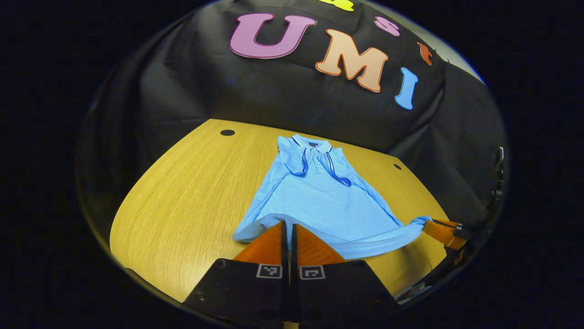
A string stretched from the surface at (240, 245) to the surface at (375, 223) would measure 277 millimeters.
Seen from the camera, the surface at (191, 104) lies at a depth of 462 millimeters.
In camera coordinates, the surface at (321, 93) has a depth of 506 millimeters.
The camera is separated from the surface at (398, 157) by 762 millimeters.
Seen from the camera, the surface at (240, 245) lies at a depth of 179 millimeters.
